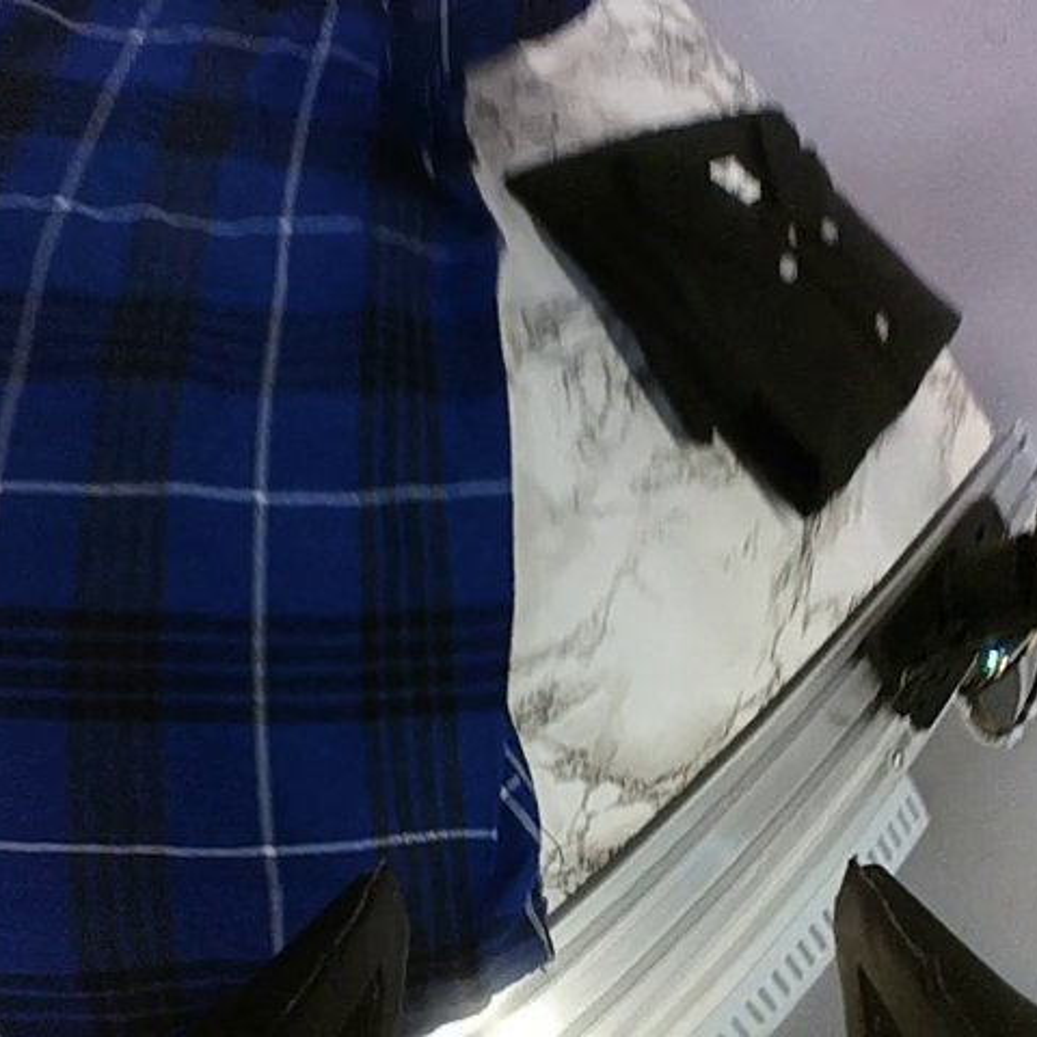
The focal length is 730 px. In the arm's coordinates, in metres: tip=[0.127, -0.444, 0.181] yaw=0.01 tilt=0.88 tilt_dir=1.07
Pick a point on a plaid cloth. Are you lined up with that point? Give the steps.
Plaid cloth: pixel (214, 562)
Where the gripper would land if lowered vertically: (380, 818)
Error right in the image ≈ -0.064 m
Error up in the image ≈ 0.085 m
Image right, in the arm's axes = (cos(yaw), sin(yaw)) = (cos(0.01), sin(0.01)) = (1.000, 0.010)
Image up, in the arm's axes = (-sin(yaw), cos(yaw)) = (-0.010, 1.000)
Move = error right · image right + error up · image up = -0.064 · (1.000, 0.010) + 0.085 · (-0.010, 1.000) = (-0.065, 0.084) m
Goal = tip + move = (0.127, -0.444) + (-0.065, 0.084) = (0.062, -0.360) m
Distance to move = √((-0.065)² + 0.084²) = 0.106 m
Lined up (within 0.02 m)? 0.106 ≥ 0.02, so no
